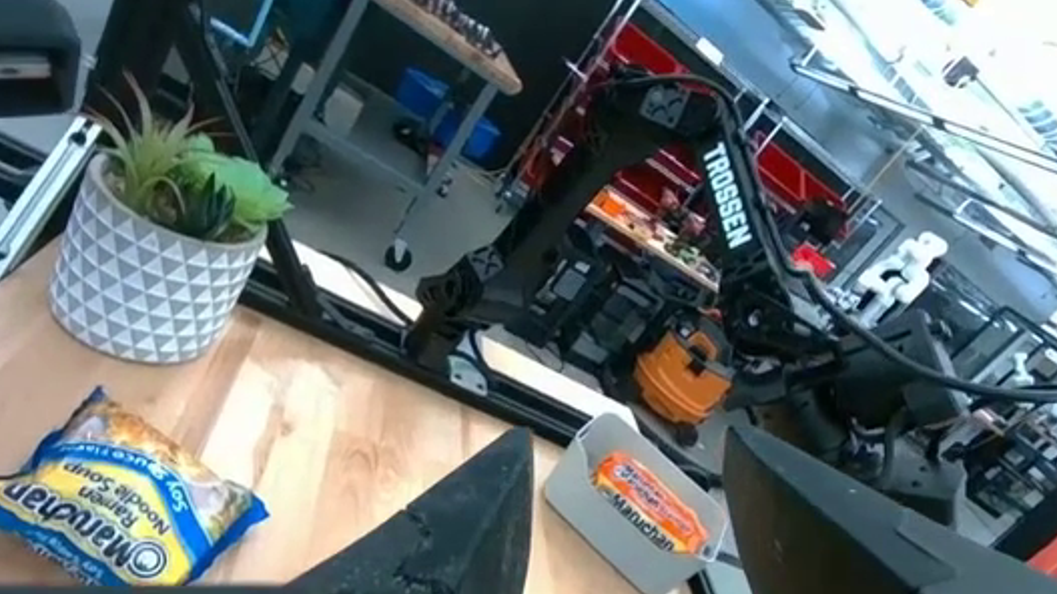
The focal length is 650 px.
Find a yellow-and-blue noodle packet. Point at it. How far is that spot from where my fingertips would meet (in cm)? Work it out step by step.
Where the fingertips would meet: at (627, 450), depth ≈ 10.9 cm
Yellow-and-blue noodle packet: at (113, 504), depth ≈ 36.8 cm
Forward = object depth - fingertip depth = 36.8 - 10.9 = 25.9 cm
Right of the fingertips ≈ -26.9 cm
Down from the fingertips ≈ 7.6 cm
Straight-line distance = √(forward² + right² + down²) = √(25.9² + (-26.9)² + 7.6²) = 38.1 cm
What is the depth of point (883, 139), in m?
5.207
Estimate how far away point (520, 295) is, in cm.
70.0
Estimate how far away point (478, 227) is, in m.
3.925
